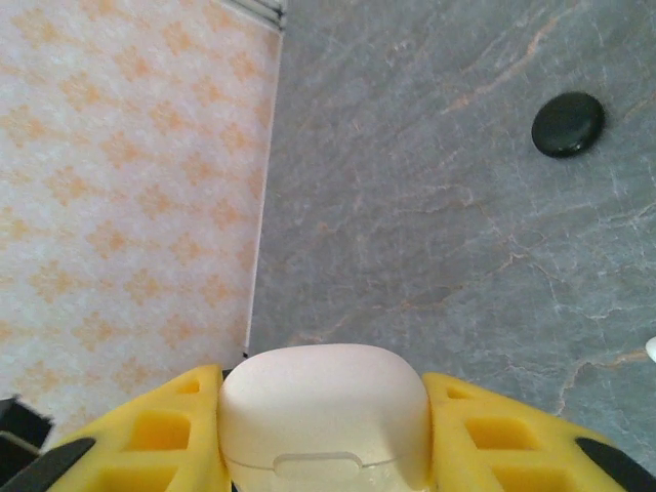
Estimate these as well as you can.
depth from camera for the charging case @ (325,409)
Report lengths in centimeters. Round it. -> 7 cm
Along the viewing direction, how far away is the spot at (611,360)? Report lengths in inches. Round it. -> 11 in
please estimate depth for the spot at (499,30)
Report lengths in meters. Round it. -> 0.37 m
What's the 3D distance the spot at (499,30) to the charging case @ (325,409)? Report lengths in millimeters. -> 405 mm
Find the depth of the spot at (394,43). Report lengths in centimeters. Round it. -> 48 cm
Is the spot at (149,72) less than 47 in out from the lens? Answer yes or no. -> yes
